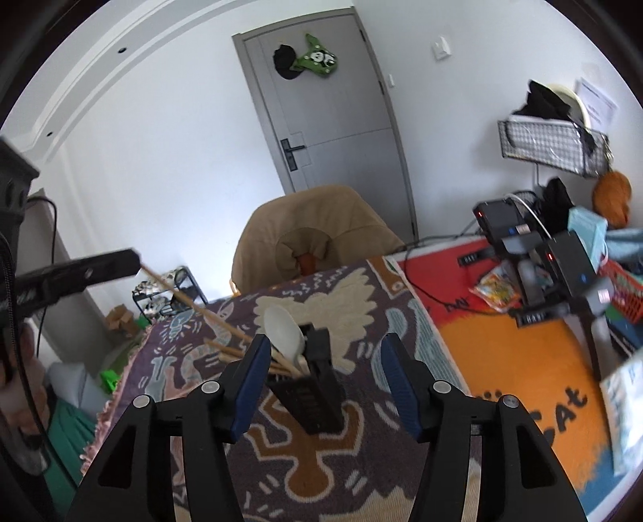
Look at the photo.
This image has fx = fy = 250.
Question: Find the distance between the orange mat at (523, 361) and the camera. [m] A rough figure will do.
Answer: About 0.24 meters from the camera.

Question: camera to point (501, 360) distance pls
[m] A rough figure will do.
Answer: Looks like 0.26 meters.

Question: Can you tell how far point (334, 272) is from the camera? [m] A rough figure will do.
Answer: About 0.58 meters from the camera.

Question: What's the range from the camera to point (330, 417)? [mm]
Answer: Its depth is about 240 millimeters.

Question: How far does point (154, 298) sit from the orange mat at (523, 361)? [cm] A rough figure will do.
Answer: About 249 centimeters apart.

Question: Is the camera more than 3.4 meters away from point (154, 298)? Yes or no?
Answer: no

